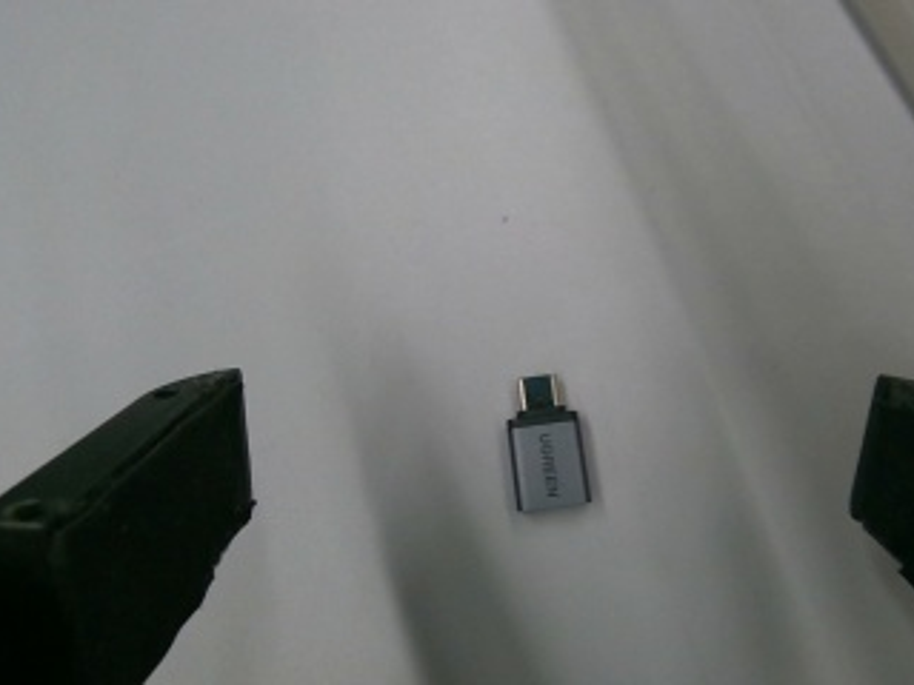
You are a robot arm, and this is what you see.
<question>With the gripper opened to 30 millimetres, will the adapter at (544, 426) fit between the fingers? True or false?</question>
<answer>true</answer>
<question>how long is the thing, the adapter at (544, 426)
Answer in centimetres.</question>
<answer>2.6</answer>
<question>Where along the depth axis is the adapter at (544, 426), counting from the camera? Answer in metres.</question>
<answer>0.124</answer>
